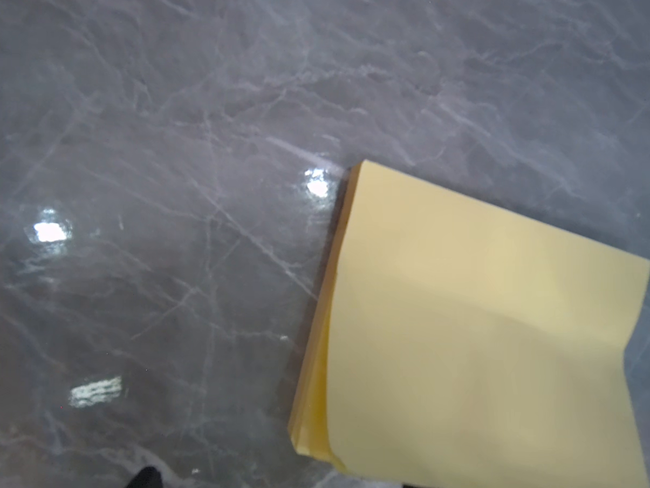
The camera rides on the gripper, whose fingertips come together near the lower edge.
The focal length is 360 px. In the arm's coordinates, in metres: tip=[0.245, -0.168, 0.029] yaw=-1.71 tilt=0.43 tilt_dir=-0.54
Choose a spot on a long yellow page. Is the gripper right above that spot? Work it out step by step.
Long yellow page: at (481, 312)
Where the gripper would land: (275, 451)
Gap right in the picture ≈ 0.060 m
Gap up in the picture ≈ 0.041 m
Picture right, in the arm's axes = (cos(yaw), sin(yaw)) = (cos(-1.71), sin(-1.71)) = (-0.139, -0.990)
Picture up, in the arm's axes = (-sin(yaw), cos(yaw)) = (0.990, -0.139)
Move = gap right · picture right + gap up · picture up = 0.060 · (-0.139, -0.990) + 0.041 · (0.990, -0.139) = (0.032, -0.065) m
Goal = tip + move = (0.245, -0.168) + (0.032, -0.065) = (0.277, -0.233) m
Distance to move = √(0.032² + (-0.065)²) = 0.072 m
Lined up (within 0.02 m)? 0.072 ≥ 0.02, so no
